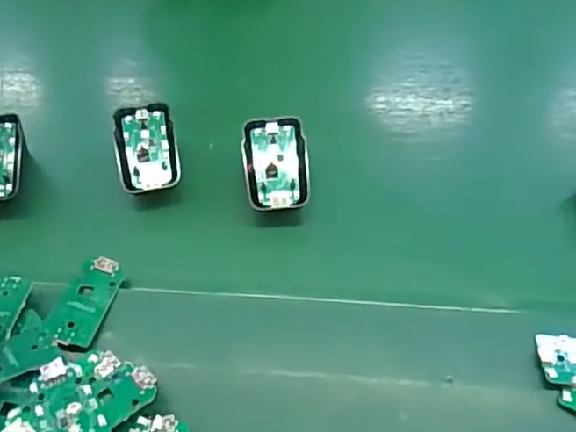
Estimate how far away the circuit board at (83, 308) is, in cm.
38.8
